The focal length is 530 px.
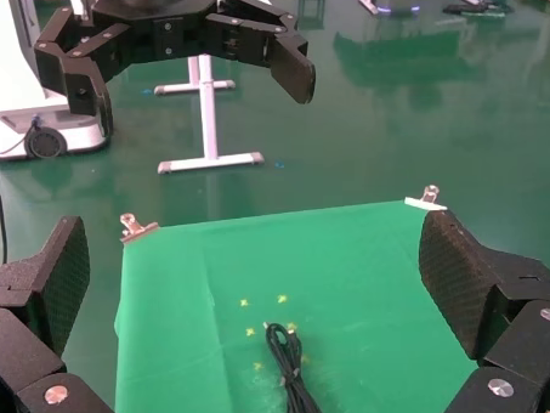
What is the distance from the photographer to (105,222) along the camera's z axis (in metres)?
1.16

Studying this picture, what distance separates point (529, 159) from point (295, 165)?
61.1 centimetres

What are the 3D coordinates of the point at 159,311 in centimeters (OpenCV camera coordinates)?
(-18.3, 16.5, 81.9)

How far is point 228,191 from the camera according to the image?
130.2 cm

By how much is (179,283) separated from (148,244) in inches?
4.87

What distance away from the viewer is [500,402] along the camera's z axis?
0.268ft

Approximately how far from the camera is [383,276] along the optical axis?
901mm

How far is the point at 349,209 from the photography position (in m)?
1.07

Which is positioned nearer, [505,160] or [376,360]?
[376,360]

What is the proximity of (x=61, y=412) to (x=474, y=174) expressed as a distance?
141.6 cm

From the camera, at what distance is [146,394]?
691 millimetres

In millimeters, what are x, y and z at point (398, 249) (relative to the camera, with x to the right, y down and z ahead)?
(215, 76, 966)

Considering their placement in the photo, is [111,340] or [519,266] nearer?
[519,266]

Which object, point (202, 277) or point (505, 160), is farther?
point (505, 160)

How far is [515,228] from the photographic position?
3.870ft

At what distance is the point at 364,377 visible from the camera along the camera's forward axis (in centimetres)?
72.5

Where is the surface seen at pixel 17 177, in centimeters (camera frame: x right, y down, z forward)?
(-68.2, -7.5, 133.5)

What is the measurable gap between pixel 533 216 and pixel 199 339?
82.3cm

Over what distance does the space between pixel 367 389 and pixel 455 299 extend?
615 mm

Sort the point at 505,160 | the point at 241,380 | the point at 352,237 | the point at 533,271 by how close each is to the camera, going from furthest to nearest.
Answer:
the point at 505,160 → the point at 352,237 → the point at 241,380 → the point at 533,271

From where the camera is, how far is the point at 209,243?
966 millimetres

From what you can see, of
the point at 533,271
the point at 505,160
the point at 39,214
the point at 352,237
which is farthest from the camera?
the point at 505,160

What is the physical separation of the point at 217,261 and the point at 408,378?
14.38 inches
